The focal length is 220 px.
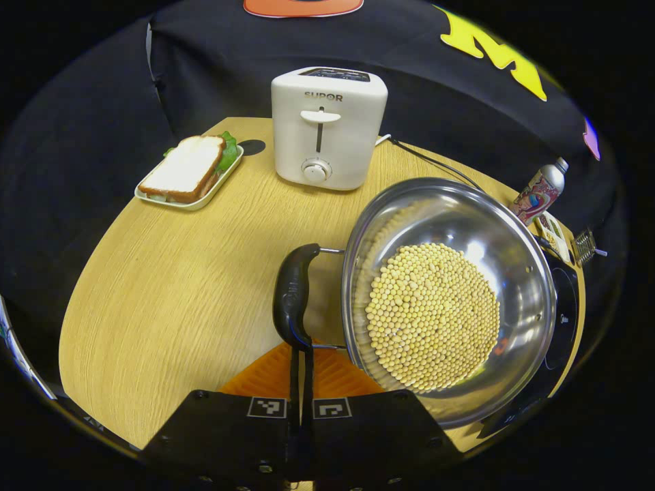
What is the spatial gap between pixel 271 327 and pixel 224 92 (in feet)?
1.950

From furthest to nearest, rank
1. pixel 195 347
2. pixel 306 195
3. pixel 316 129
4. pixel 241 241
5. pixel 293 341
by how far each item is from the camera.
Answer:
pixel 306 195 > pixel 241 241 > pixel 316 129 > pixel 195 347 > pixel 293 341

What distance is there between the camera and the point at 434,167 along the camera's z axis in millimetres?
366

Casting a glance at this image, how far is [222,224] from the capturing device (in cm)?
23.3

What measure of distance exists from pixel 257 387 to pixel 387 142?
0.474 metres

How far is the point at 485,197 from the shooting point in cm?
20.5

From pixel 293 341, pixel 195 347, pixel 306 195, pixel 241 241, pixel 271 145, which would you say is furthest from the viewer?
pixel 271 145

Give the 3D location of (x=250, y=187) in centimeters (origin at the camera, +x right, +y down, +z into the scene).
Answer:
(-10.3, -9.0, 27.2)

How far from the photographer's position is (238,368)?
0.493ft

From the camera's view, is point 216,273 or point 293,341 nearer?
point 293,341

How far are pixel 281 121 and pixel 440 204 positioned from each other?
20.0 centimetres

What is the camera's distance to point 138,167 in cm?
39.7

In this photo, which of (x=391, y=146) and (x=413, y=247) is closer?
(x=413, y=247)

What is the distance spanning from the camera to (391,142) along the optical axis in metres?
0.396

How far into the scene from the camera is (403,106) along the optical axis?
1.300 feet

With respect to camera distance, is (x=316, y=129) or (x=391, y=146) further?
(x=391, y=146)

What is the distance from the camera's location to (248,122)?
15.38 inches

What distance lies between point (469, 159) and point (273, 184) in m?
0.546

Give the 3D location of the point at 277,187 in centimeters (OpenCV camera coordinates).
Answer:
(-6.6, -8.9, 27.7)

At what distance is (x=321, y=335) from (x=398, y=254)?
0.122m

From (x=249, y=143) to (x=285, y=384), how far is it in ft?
1.293

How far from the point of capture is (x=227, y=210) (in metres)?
0.245

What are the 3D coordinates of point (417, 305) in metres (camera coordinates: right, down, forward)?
(0.090, 0.067, 0.198)
